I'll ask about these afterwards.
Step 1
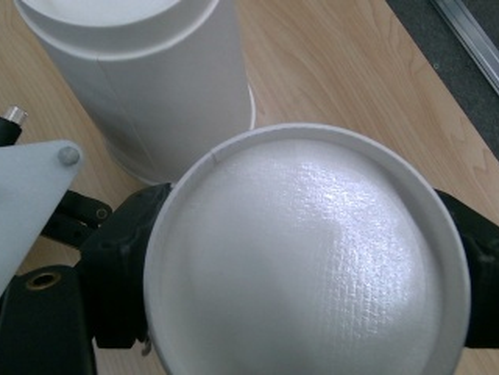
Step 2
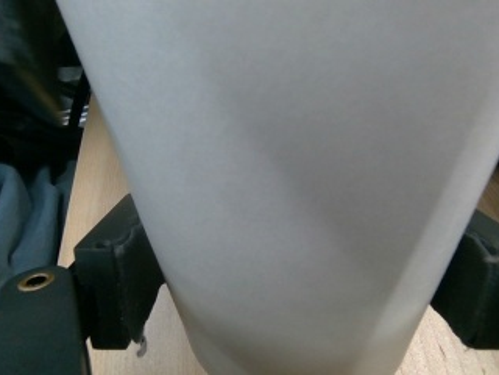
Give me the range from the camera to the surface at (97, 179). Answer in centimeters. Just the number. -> 25.4
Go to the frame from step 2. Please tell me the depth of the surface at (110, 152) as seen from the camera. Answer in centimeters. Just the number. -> 26.8
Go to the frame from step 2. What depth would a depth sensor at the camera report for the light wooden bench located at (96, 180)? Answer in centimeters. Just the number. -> 25.4
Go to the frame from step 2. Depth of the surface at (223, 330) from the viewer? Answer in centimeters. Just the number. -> 7.0
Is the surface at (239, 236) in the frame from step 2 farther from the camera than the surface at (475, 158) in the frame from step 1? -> No.
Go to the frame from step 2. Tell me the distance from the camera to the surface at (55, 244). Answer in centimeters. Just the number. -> 23.6
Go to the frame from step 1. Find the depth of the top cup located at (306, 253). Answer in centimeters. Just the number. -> 7.5
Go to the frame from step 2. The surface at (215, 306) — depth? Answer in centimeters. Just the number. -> 6.6
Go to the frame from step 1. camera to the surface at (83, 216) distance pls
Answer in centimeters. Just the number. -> 15.9
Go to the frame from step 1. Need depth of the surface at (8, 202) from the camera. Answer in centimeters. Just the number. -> 9.1
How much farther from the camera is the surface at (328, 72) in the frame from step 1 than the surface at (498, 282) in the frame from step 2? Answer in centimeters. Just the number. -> 29.3
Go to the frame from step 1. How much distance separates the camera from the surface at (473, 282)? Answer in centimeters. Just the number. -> 7.1
